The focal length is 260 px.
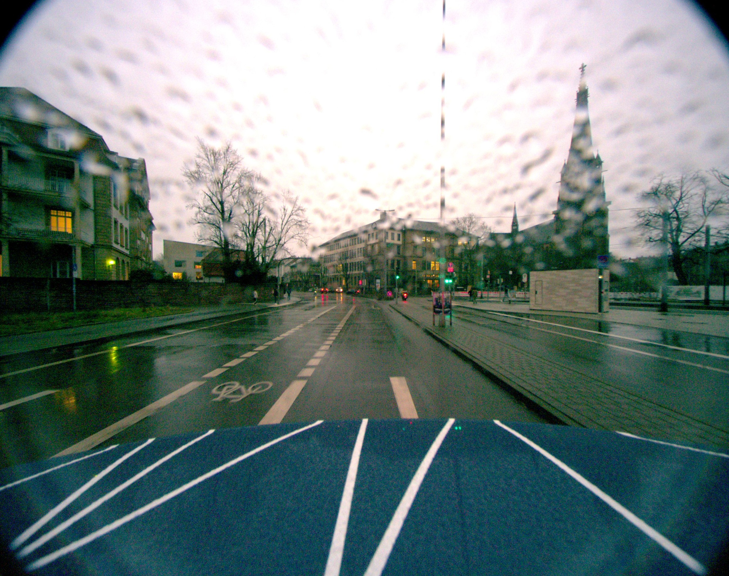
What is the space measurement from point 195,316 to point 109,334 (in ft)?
19.2

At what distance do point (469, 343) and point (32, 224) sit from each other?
41217mm

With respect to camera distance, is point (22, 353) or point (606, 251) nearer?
point (22, 353)

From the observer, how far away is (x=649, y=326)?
1123 centimetres

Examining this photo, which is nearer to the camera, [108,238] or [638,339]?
[638,339]

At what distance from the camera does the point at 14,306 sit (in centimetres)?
1685

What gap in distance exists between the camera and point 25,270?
25149mm

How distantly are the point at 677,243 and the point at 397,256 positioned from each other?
54813 mm

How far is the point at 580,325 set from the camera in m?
16.2

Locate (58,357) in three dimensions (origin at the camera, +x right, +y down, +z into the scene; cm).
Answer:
(-867, 186, 722)

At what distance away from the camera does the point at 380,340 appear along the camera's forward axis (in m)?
8.29

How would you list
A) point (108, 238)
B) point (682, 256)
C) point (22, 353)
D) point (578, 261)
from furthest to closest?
point (578, 261) → point (682, 256) → point (108, 238) → point (22, 353)

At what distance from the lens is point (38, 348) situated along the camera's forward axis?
7625mm

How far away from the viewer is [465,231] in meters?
65.7

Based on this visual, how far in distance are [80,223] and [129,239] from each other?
13.7 m

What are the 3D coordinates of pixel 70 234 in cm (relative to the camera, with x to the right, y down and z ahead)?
(-2923, -557, 2535)

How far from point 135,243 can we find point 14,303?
2553cm

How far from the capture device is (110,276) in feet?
93.8

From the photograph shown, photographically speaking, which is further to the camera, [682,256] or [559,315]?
[682,256]

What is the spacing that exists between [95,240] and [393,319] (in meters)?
34.7

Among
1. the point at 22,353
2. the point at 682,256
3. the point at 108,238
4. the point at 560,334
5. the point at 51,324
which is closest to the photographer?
the point at 22,353

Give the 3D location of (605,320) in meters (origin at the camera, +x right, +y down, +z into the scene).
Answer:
(12.43, 1.52, 13.26)

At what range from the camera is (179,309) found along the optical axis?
19.0 metres
